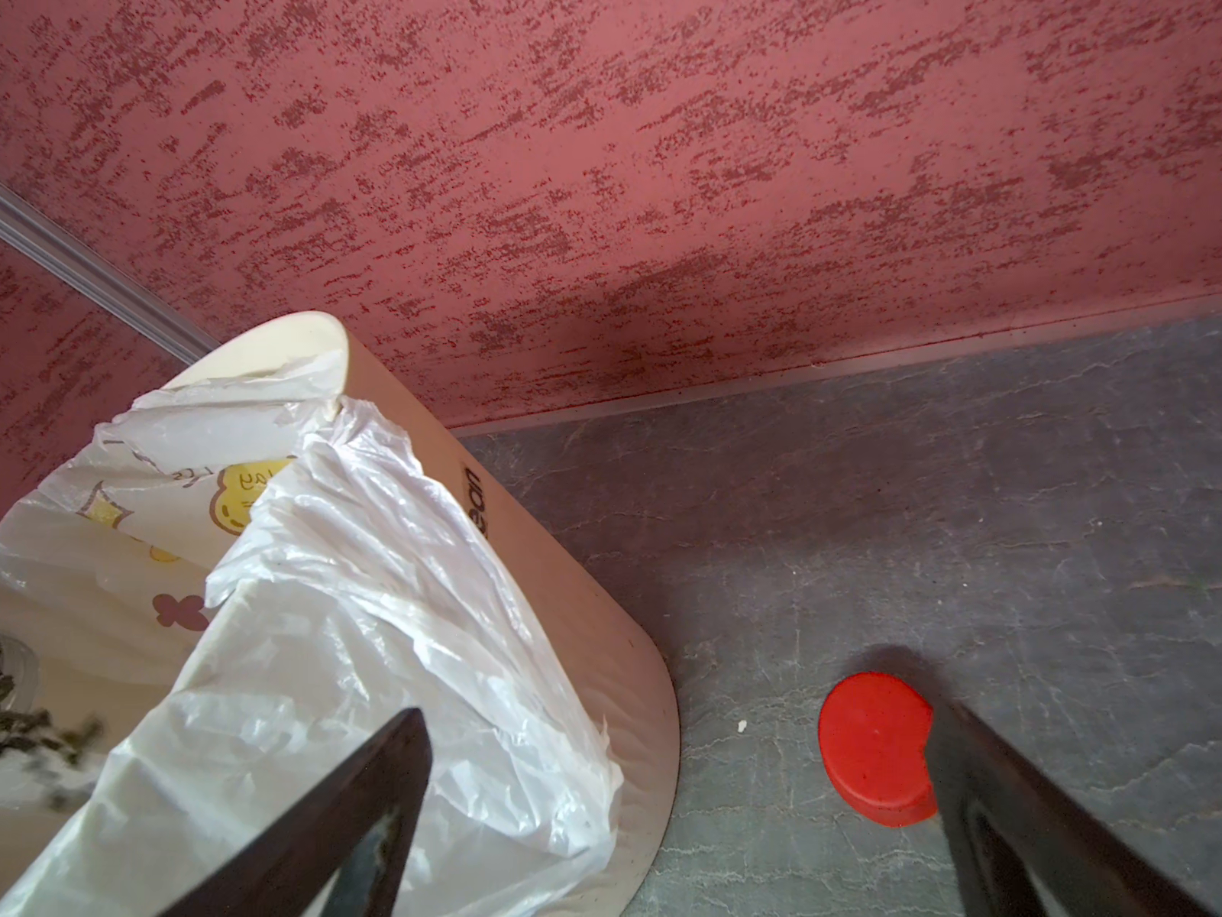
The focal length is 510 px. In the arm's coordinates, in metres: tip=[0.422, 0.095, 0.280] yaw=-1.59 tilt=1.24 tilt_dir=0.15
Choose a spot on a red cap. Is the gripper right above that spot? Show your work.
Red cap: pixel (873, 714)
Going straight down, the gripper lands at: (893, 876)
Offset right in the image ≈ 0.012 m, after correcting for the viewing angle (in raw pixels, the point is left of the landing spot)
Offset up in the image ≈ 0.064 m
Image right, in the arm's axes = (cos(yaw), sin(yaw)) = (cos(-1.59), sin(-1.59)) = (-0.019, -1.000)
Image up, in the arm's axes = (-sin(yaw), cos(yaw)) = (1.000, -0.019)
Move = offset right × image right + offset up × image up = 0.012 × (-0.019, -1.000) + 0.064 × (1.000, -0.019) = (0.064, -0.013) m
New position = tip + move = (0.422, 0.095) + (0.064, -0.013) = (0.486, 0.082) m
Distance to move = √(0.064² + (-0.013)²) = 0.065 m
Lined up (within 0.02 m)? 0.065 ≥ 0.02, so no
